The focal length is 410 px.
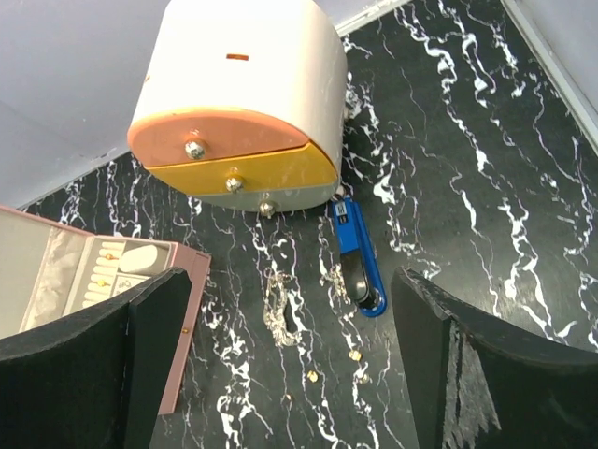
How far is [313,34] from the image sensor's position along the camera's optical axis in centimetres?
43.2

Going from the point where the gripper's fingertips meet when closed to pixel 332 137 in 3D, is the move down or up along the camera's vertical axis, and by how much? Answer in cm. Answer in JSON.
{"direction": "up", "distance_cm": 11.1}

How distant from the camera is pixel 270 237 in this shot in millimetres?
595

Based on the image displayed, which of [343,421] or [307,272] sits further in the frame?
[307,272]

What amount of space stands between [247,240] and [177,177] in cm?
15.4

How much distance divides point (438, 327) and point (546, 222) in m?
0.425

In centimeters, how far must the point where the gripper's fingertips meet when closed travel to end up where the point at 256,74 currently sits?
28.2

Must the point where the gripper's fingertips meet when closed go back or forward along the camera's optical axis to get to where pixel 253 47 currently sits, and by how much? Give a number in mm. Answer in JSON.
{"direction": "forward", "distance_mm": 242}

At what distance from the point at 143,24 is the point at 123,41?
0.044 m

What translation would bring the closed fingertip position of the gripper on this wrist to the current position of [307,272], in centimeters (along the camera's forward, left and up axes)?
(40.2, -1.7, -4.6)

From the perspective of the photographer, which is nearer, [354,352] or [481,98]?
[354,352]

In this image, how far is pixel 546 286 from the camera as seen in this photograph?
425 millimetres

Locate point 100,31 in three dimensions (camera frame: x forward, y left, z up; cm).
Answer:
(59.6, 29.0, 28.2)

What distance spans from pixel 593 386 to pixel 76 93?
2.594 feet

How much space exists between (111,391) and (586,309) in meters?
0.461

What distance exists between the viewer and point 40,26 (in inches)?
22.57

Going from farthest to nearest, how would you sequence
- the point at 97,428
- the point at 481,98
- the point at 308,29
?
1. the point at 481,98
2. the point at 308,29
3. the point at 97,428

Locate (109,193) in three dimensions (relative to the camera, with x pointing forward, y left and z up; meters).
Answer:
(0.785, 0.364, 0.060)

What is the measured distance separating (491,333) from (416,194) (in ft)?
1.500

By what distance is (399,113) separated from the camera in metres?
0.569

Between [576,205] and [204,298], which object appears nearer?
[576,205]

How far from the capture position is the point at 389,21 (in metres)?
0.630

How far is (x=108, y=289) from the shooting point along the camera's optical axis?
605 mm

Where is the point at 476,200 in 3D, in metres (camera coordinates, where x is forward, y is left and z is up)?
(0.485, -0.215, 0.029)

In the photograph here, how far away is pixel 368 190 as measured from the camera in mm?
551

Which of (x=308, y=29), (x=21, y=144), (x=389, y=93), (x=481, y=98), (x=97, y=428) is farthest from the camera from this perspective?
(x=21, y=144)

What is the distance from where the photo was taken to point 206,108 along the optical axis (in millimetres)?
368
